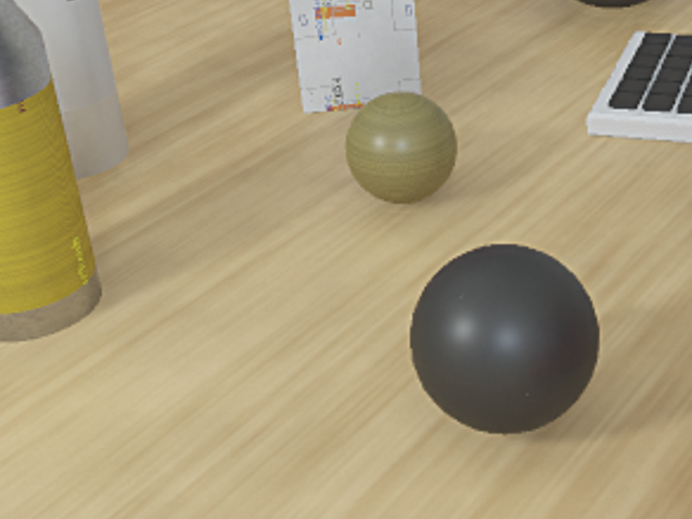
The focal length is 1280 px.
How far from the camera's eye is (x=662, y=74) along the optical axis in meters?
0.72

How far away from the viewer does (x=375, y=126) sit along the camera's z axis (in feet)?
2.04

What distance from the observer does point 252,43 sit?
87.9cm

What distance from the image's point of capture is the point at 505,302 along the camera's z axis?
0.44 metres

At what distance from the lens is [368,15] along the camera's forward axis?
2.417ft
